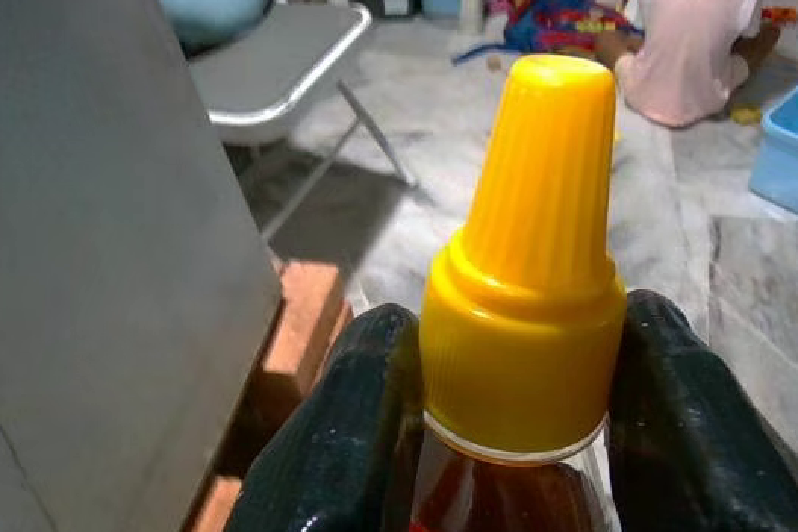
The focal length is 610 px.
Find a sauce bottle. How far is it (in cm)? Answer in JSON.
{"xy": [523, 312], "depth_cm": 7.3}
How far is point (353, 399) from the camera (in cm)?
6.8
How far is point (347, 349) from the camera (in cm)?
7.8
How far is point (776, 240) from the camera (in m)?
1.192
